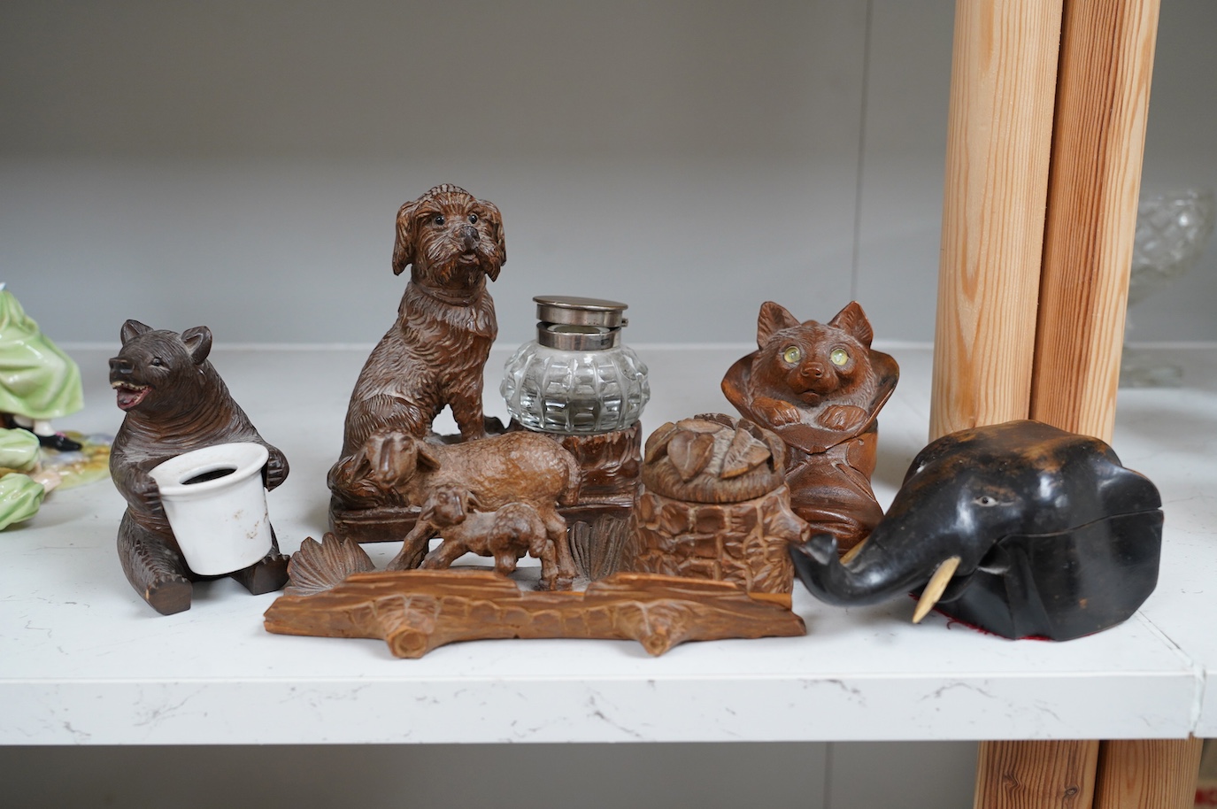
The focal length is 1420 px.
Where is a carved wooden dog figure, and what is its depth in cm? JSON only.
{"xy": [430, 331], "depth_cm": 66.0}
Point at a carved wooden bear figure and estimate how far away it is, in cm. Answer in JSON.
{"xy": [161, 435], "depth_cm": 59.5}
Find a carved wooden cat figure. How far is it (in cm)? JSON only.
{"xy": [820, 412], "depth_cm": 65.8}
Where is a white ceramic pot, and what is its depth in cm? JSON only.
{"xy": [217, 506], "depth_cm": 56.6}
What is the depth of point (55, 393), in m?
0.762
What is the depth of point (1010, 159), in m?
0.649
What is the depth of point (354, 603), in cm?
55.5
